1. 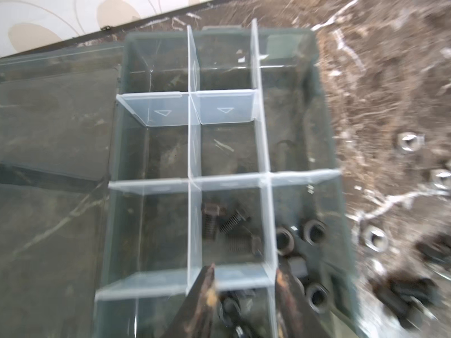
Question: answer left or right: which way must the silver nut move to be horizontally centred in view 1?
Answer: left

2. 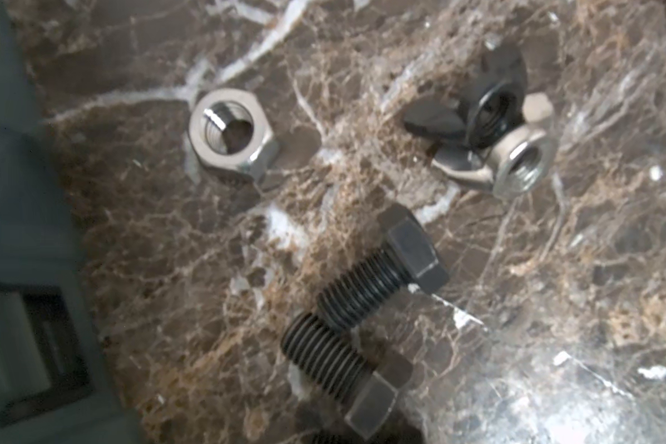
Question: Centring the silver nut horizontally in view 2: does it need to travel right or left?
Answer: right

